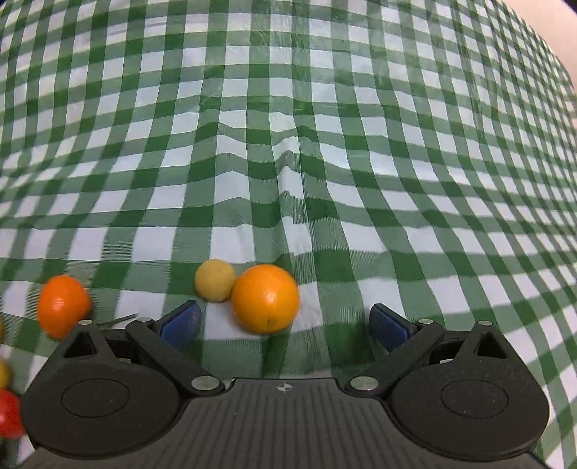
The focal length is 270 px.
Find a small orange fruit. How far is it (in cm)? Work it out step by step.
Position in the image: (265, 293)
Edge pixels: (265, 264), (265, 333)
Apparent span = 333 − 264 = 69 px
Real span ≈ 3.7 cm
Distance from the camera = focal length × real span / apparent span = 270 × 3.7 / 69 = 14.5 cm
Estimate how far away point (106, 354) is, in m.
0.060
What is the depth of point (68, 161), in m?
0.246
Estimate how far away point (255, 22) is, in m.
0.286
